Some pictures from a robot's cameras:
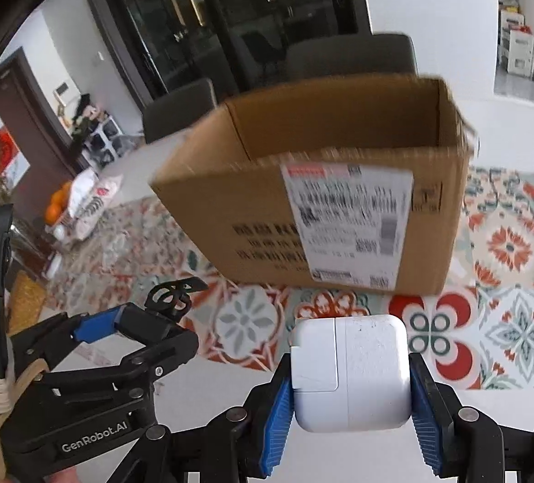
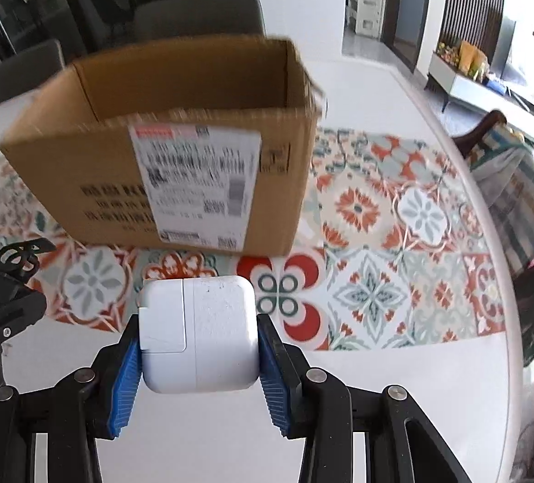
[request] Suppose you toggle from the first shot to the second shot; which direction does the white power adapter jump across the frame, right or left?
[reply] left
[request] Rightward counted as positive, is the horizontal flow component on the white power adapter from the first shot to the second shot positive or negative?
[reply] negative
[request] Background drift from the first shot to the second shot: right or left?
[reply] left
